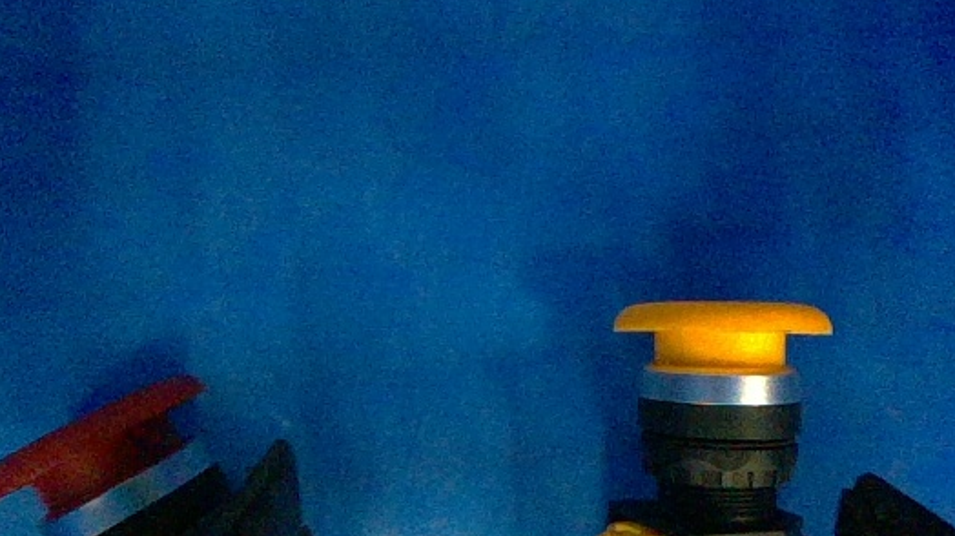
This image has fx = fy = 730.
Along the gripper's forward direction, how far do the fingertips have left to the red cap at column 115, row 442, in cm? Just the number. 3.1
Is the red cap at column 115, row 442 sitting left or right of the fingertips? left
